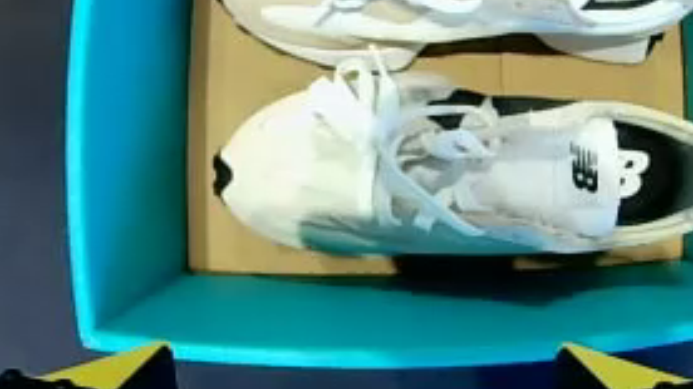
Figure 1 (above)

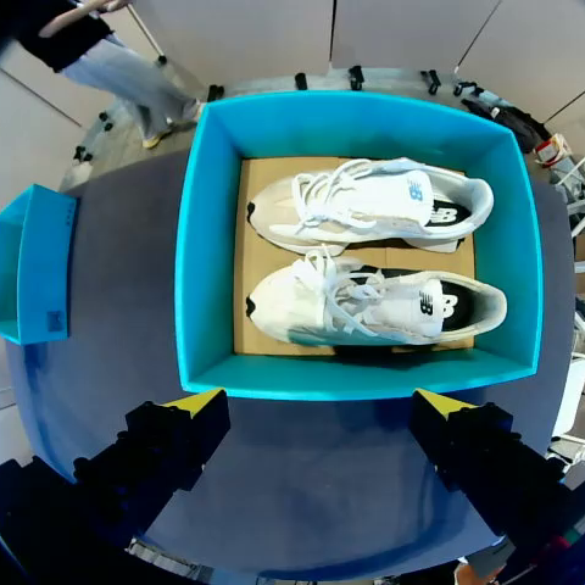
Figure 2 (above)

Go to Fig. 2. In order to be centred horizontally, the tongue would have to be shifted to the left.
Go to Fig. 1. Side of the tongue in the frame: right.
